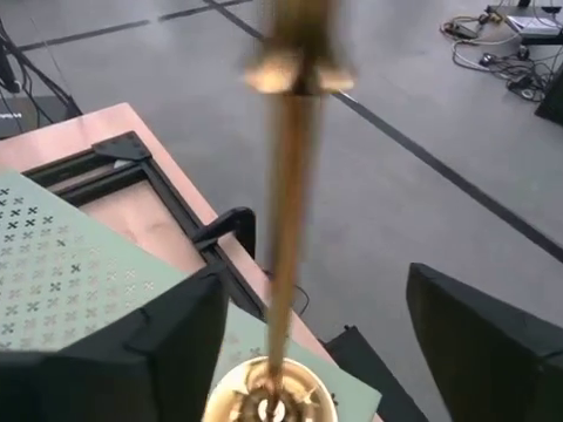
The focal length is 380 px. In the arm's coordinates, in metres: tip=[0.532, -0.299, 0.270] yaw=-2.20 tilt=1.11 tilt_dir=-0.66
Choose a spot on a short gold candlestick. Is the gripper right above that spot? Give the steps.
Short gold candlestick: pixel (264, 403)
Spot straight below the gripper: (291, 399)
Gap right in the image: about -0.014 m
Gap up in the image: about -0.001 m
Image right, in the arm's axes = (cos(yaw), sin(yaw)) = (cos(-2.20), sin(-2.20)) = (-0.589, -0.808)
Image up, in the arm's axes = (-sin(yaw), cos(yaw)) = (0.808, -0.589)
Move = gap right * image right + gap up * image up = -0.014 * (-0.589, -0.808) + (-0.001) * (0.808, -0.589) = (0.007, 0.012) m
Goal = tip + move = (0.532, -0.299) + (0.007, 0.012) = (0.539, -0.287) m
Distance to move = sqrt(0.007^2 + 0.012^2) = 0.014 m
Lined up (within 0.02 m)? 0.014 < 0.02, so yes
